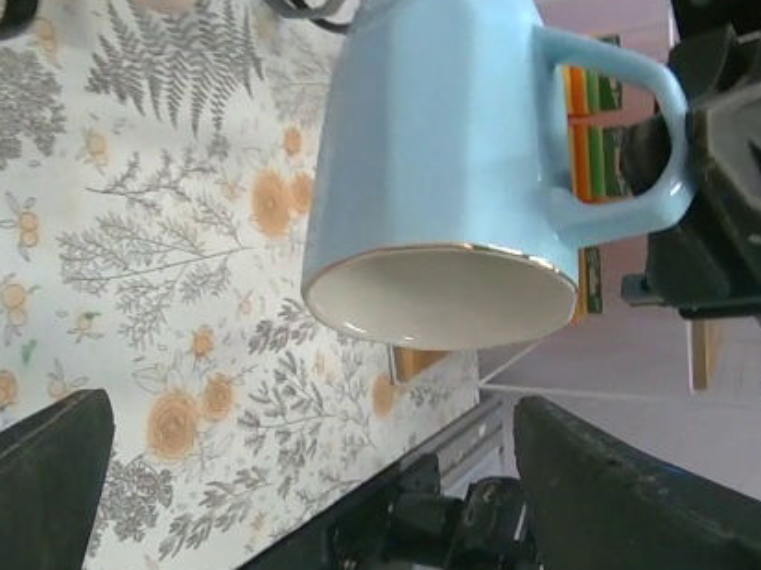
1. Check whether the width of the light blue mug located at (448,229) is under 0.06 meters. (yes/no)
No
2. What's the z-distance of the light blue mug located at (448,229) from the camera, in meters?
0.183
